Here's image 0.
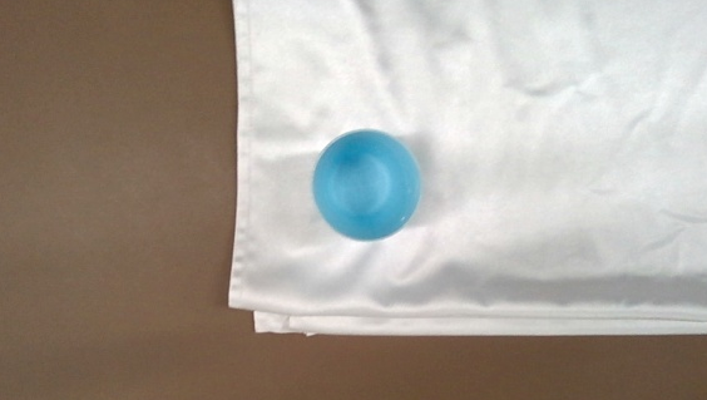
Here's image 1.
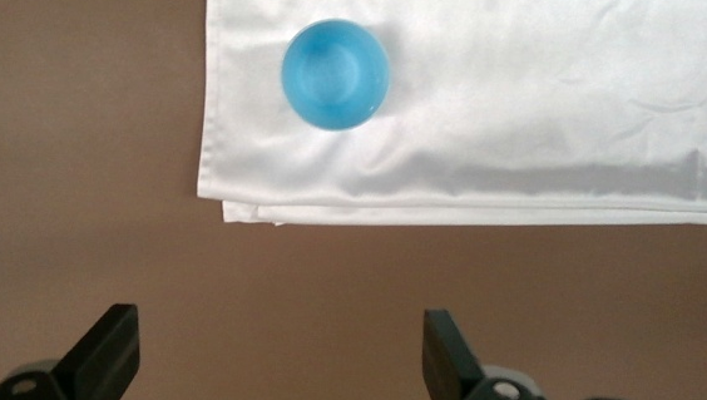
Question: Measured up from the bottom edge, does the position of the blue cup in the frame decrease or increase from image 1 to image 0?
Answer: Decrease

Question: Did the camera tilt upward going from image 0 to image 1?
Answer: No

